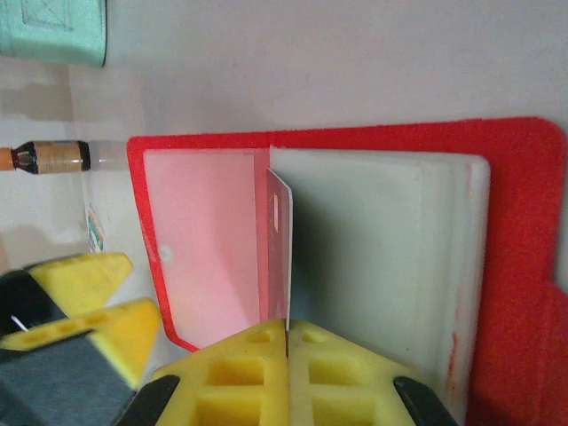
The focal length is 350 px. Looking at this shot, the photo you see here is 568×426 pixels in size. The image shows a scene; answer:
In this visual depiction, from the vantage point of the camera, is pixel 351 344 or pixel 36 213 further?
pixel 36 213

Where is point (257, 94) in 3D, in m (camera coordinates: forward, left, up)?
(0.135, 0.009, 0.046)

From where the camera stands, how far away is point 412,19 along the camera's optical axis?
0.08 metres

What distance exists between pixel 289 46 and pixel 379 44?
3.8 centimetres

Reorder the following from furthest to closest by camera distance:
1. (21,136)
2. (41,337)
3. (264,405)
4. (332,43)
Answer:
(21,136) → (41,337) → (332,43) → (264,405)

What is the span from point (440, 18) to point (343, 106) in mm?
33

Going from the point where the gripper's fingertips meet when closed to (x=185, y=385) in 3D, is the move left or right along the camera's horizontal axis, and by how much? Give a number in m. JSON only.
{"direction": "left", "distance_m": 0.018}

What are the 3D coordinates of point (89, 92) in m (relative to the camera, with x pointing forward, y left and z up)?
(0.424, 0.237, 0.148)

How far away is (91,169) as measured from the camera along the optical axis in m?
0.47

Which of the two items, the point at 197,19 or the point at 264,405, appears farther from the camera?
the point at 197,19

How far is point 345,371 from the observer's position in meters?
0.07

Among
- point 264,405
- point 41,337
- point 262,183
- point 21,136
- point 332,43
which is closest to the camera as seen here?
point 264,405

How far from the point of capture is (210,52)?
0.16m

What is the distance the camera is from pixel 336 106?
0.337ft

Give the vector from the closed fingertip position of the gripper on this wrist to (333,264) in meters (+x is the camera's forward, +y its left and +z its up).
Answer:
(0.011, -0.014, 0.018)

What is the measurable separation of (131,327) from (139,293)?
0.604 feet

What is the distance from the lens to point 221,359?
2.81 inches

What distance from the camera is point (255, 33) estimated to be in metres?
0.13

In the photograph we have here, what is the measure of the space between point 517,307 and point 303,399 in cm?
4.6

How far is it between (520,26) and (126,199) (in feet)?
1.08

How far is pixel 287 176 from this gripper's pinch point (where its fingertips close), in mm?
50

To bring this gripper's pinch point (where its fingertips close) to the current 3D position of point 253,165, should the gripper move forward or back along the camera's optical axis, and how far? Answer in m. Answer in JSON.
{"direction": "forward", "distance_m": 0.036}

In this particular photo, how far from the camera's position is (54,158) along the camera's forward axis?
0.45m

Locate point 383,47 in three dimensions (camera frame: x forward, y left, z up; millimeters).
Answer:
(88, -26, 42)

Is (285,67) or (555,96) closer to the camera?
(555,96)

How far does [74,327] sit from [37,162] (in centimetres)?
36.8

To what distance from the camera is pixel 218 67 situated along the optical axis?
157mm
